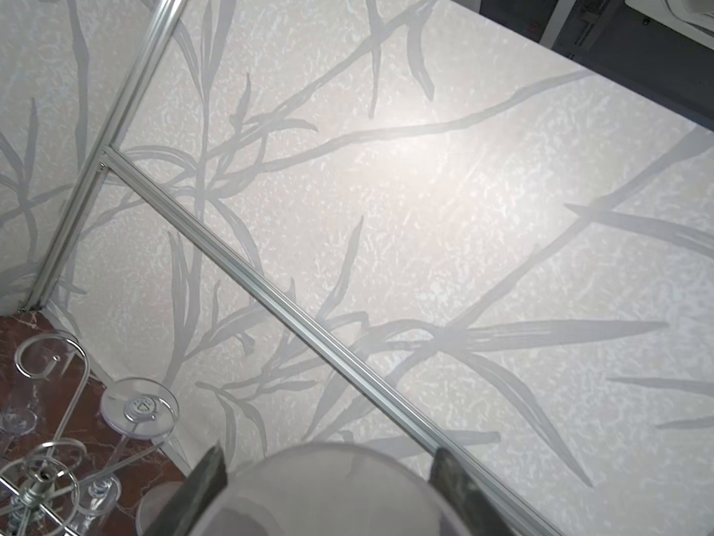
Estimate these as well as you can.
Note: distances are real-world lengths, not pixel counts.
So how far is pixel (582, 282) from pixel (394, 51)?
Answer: 0.459m
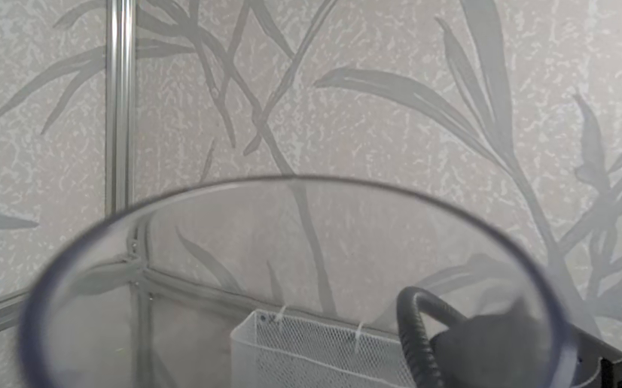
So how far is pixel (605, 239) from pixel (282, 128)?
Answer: 0.431m
